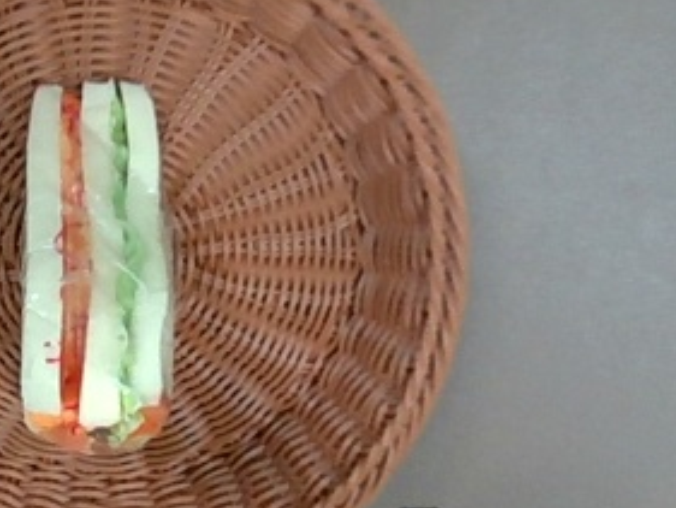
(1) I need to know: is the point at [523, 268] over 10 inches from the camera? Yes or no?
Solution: yes
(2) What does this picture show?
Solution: A wrapped sandwich with white bread and red and green fillings lies in a round brown woven basket on a plain grey surface.
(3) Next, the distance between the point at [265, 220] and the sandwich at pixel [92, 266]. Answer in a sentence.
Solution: It's about 3.9 inches.
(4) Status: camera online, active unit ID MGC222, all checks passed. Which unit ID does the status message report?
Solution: MGC222
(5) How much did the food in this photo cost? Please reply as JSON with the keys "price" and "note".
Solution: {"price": null, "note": "The price can't be told from the photo."}
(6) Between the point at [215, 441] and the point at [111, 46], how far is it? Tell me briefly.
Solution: About 7.0 inches, straight-line.
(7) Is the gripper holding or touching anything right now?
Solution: No gripper is visible in the photo, and nothing is seen being held.
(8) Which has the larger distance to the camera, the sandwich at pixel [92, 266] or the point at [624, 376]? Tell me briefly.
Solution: Probably the point at [624, 376].
